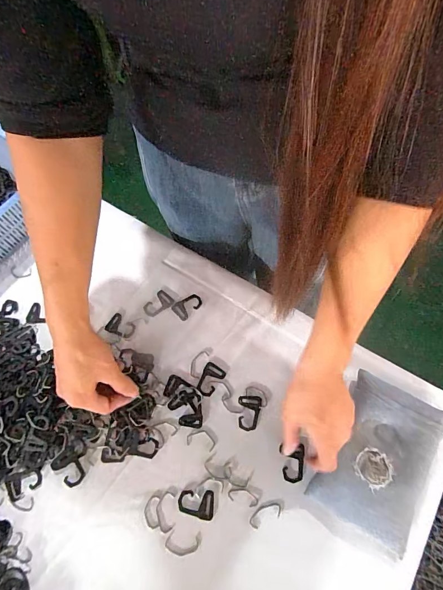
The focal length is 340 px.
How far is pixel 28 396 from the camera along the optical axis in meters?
0.459

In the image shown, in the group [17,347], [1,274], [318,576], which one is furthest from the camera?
[1,274]

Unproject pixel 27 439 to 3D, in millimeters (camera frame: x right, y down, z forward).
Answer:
(-242, 182, 445)

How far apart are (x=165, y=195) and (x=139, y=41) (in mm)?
184

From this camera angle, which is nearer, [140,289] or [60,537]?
[60,537]

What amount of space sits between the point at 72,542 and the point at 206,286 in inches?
13.95

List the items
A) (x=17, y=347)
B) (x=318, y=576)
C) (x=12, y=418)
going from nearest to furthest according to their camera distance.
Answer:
(x=318, y=576) → (x=12, y=418) → (x=17, y=347)

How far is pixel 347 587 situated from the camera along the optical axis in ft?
1.226

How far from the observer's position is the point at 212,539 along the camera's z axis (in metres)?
0.400

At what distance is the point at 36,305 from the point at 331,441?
45.0 centimetres

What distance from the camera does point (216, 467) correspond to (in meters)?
0.427

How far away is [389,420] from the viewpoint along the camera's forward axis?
15.83 inches

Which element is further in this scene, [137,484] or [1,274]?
[1,274]

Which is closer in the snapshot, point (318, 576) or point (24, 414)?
point (318, 576)

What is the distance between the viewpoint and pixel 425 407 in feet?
1.346

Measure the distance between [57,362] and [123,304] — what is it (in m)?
0.162

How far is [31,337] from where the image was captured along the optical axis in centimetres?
50.9

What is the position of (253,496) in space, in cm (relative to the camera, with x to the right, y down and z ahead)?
(3.8, 23.9, 41.1)

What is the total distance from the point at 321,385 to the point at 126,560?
11.83 inches

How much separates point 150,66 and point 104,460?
0.494 metres

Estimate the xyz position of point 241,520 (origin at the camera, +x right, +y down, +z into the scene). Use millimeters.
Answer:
(24, 261, 405)

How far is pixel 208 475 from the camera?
42.4 centimetres

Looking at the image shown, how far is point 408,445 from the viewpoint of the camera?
1.275ft
